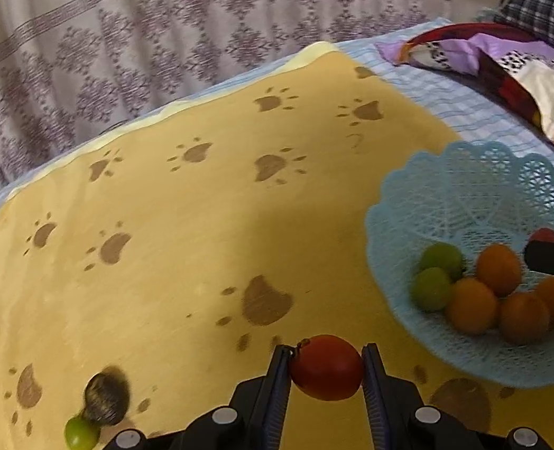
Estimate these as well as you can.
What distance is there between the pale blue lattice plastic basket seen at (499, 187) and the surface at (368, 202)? 12.7 centimetres
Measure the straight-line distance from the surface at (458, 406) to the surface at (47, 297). 39.2 centimetres
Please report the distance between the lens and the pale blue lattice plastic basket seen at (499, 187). 24.8 centimetres
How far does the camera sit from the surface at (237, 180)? 35.4 centimetres
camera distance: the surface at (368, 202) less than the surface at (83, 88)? Yes
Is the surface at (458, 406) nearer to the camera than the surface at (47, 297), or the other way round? The surface at (458, 406)
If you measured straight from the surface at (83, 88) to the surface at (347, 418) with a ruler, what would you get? 92.1 centimetres
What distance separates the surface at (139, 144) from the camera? 44.8 centimetres
